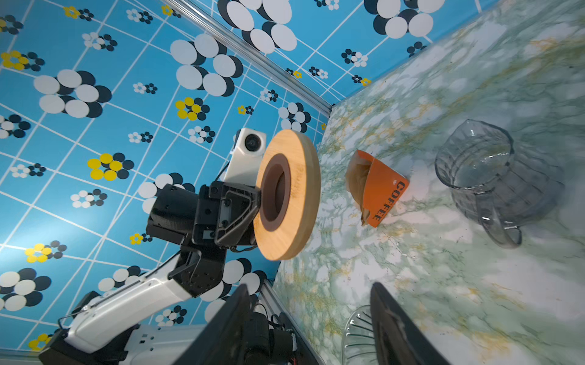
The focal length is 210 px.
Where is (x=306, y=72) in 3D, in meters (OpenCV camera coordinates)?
(-0.012, -0.387, 0.802)

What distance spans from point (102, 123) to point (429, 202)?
0.870 m

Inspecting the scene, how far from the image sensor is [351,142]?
2.115 feet

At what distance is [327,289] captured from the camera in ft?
1.581

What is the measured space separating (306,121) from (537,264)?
0.806 meters

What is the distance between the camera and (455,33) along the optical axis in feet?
1.482

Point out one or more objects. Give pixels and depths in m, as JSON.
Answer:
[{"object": "brown filters", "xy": [356, 179], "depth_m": 0.384}]

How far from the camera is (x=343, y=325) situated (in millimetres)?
405

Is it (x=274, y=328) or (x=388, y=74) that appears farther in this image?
(x=388, y=74)

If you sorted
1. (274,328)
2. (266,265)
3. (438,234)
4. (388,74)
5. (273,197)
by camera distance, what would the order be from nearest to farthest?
1. (273,197)
2. (438,234)
3. (274,328)
4. (388,74)
5. (266,265)

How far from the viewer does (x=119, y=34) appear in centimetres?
62.1

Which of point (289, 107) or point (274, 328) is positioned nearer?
point (274, 328)

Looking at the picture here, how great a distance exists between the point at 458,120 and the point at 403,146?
0.111 metres

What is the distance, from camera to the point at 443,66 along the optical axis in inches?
17.39

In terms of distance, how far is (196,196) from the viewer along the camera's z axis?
306 mm

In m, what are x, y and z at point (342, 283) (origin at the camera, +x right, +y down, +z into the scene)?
(0.073, 0.221, 0.452)

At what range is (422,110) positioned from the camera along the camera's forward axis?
447 millimetres

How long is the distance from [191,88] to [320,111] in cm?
51.8
